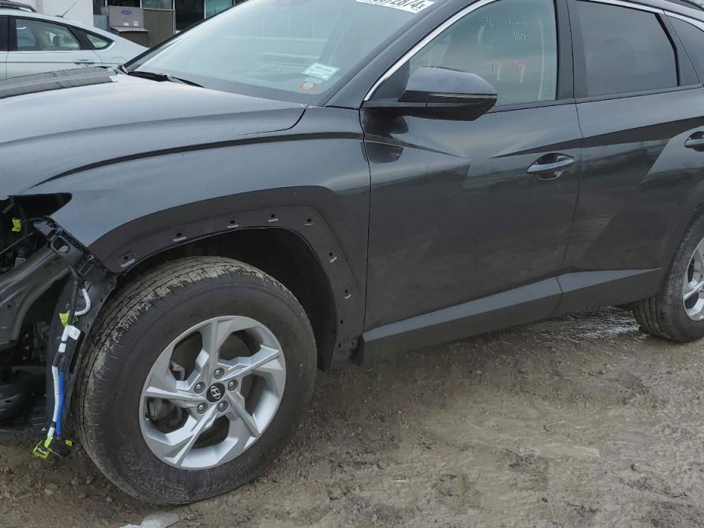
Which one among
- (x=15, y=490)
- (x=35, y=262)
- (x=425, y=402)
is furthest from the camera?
(x=425, y=402)

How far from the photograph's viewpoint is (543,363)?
3.87 m

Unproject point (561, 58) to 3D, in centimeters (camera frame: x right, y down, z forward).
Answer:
(89, -88, 319)

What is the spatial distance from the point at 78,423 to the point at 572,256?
2.13 metres

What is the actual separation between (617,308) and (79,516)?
11.7 ft

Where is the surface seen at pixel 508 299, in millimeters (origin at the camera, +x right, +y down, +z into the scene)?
(644, 143, 3121)

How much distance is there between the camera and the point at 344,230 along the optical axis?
2.49m

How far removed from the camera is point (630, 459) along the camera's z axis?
9.95 feet

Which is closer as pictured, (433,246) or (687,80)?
(433,246)

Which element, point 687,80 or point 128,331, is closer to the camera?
point 128,331

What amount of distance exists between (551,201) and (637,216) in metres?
0.64

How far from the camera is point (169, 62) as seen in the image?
10.7 feet

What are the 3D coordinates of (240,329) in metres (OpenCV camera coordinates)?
(-0.35, 0.21, 2.36)

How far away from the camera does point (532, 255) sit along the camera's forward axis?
3113mm

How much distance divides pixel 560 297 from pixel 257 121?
1.63m

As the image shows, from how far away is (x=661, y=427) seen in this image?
332 cm

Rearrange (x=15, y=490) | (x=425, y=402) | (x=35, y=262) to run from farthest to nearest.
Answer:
(x=425, y=402) > (x=15, y=490) > (x=35, y=262)

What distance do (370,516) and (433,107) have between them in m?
1.40

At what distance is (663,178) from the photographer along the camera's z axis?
3.50 metres

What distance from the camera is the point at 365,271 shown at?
2607 millimetres

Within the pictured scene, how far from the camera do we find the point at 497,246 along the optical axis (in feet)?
9.71

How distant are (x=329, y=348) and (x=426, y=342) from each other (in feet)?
1.44

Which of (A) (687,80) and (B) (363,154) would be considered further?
(A) (687,80)
